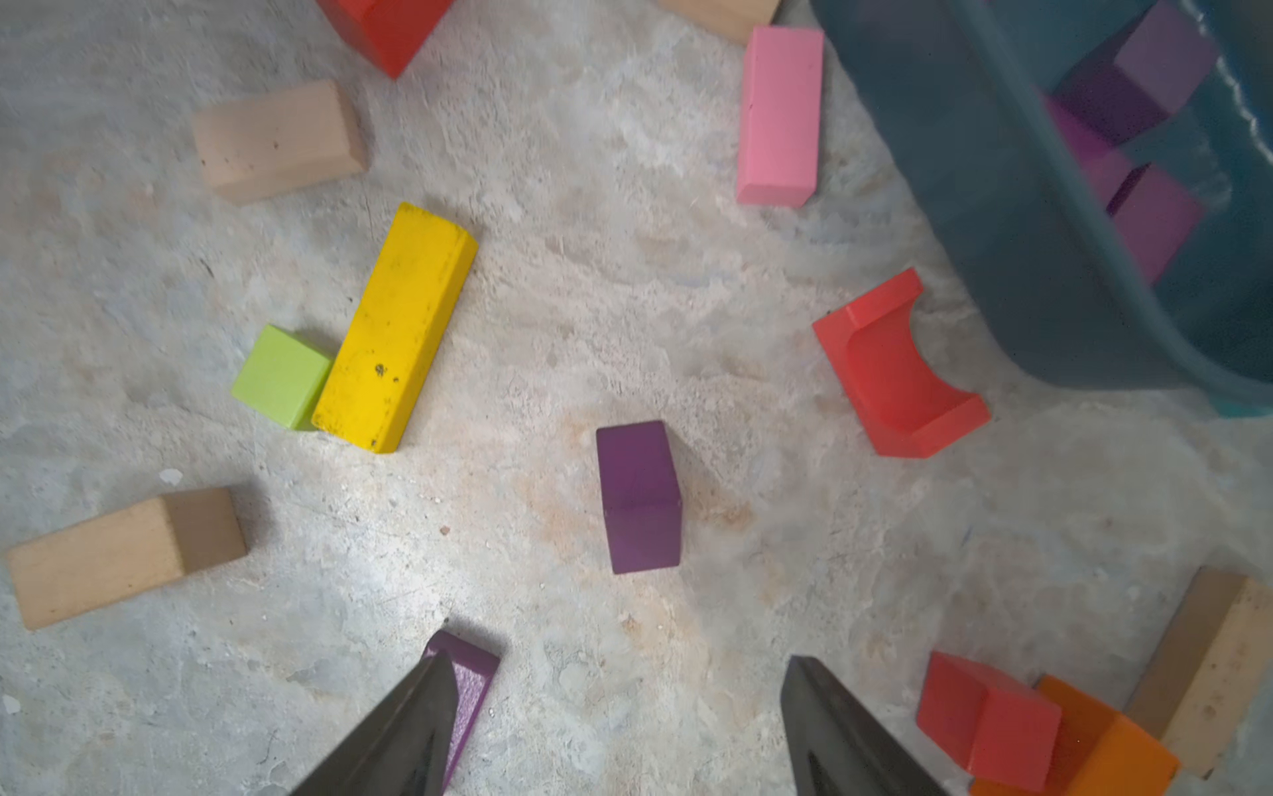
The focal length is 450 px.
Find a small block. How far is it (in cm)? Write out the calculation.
Location: (784, 51)
Endpoints: (742, 114), (820, 119)
Span in pixels = √((820 - 742)² + (119 - 114)²) = 78 px
True span ≈ 3.2 cm
Distance = focal length × true span / span in pixels = 450 × 3.2 / 78 = 18.5 cm
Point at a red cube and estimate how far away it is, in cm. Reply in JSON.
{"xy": [988, 720], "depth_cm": 16.2}
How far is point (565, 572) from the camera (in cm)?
18.9
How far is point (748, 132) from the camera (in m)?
0.181
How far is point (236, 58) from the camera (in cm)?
19.5
